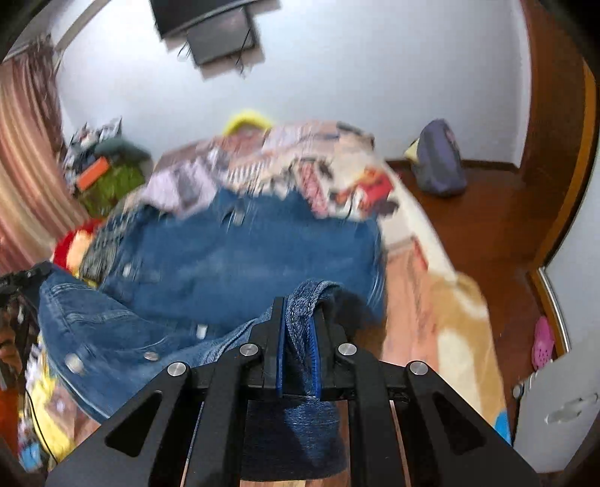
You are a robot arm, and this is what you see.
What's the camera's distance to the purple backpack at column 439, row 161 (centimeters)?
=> About 105.2 centimeters.
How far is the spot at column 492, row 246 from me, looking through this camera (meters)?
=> Estimated at 0.827 meters.
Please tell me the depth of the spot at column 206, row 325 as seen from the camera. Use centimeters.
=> Estimated at 27.8 centimeters.
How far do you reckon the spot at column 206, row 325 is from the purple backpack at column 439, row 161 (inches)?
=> They're about 53.2 inches apart.
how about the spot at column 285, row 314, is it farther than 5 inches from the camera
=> nope
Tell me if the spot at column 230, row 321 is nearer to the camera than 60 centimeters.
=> yep
